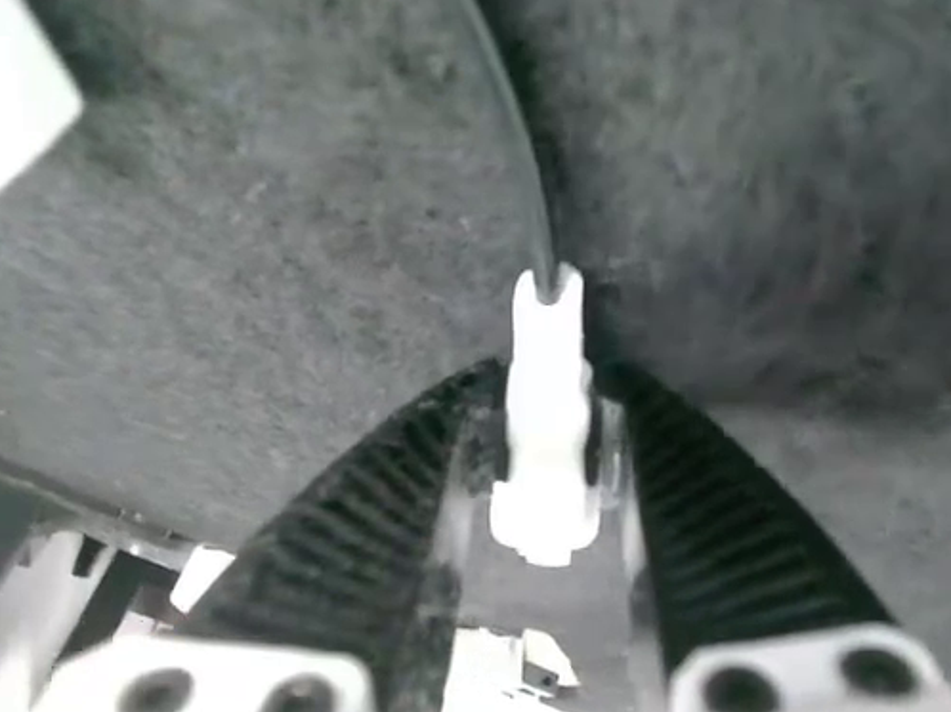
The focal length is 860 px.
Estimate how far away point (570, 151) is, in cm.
9.0
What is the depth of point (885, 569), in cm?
15.4
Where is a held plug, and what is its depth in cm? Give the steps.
Position in the image: (547, 466)
Endpoints: (504, 409), (591, 419)
Span in the image = sqrt((591 - 504)^2 + (419 - 409)^2) = 88 px
Physical span ≈ 1.2 cm
Distance from the camera = focal length * physical span / span in the image = 860 * 1.2 / 88 = 11.7 cm
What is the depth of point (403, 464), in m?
0.104
